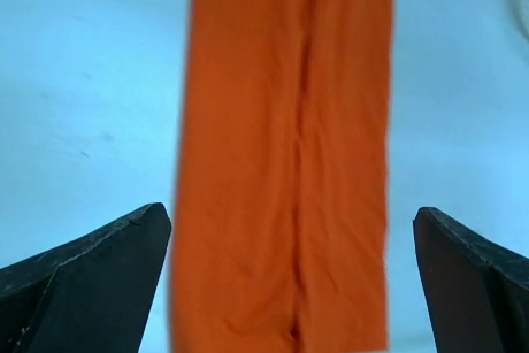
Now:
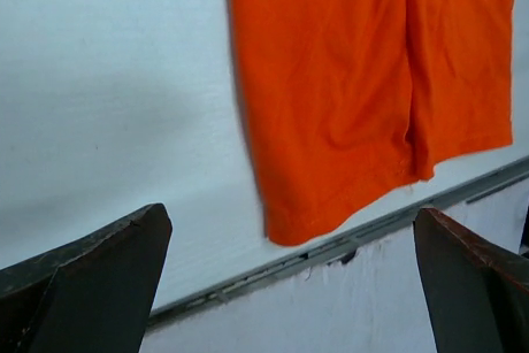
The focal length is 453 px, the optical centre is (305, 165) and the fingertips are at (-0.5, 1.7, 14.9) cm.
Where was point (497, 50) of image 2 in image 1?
[374, 278]
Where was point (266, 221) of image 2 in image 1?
out of view
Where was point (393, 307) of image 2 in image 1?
out of view
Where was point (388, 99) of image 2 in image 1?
[277, 302]
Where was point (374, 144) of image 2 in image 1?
[263, 335]
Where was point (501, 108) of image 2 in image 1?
[379, 322]
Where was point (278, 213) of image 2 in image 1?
out of view
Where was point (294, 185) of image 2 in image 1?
out of view
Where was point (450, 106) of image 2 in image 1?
[332, 314]
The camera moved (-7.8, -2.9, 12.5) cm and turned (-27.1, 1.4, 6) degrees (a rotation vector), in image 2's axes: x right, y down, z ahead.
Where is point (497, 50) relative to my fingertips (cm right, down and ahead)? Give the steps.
In image 1: (374, 278)
Lens distortion: small
With the camera's turn undone = (374, 278) rotated by (27.1, -1.4, -6) degrees = (362, 53)
Parallax in x = 362 - 497 = -135 px
Pixels from centre = 362 - 305 = 57 px
Depth = (focal length · move right - pixels from centre · move ahead) / parallax = (453 · (-7.8) - 57 · 12.5) / (-135) = (-3533.4 - 712.5) / (-135) = -4245.9 / (-135) = 31.5 cm
Right of the camera ≈ 13.4 cm
Down from the camera ≈ -8.1 cm
From the fingertips = (right, down, depth) - fingertips = (13.4, -8.1, 31.5) - (-0.5, 1.7, 14.9) = (13.9, -9.8, 16.6) cm
Between the fingers? no
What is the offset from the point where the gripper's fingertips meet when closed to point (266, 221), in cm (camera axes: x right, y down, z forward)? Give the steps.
In image 1: out of view, so can't triangulate
Depth by eye ≈ 24.9 cm
Right of the camera = (x - centre x) · depth / focal length = (266 - 305) · 24.9 / 453 = -2.1 cm
Down from the camera = (y - centre y) · depth / focal length = (221 - 165) · 24.9 / 453 = 3.1 cm
From the fingertips = (right, down, depth) - fingertips = (-2.1, 3.1, 24.9) - (-0.5, 1.7, 14.9) = (-1.6, 1.4, 10.0) cm
Between the fingers? no
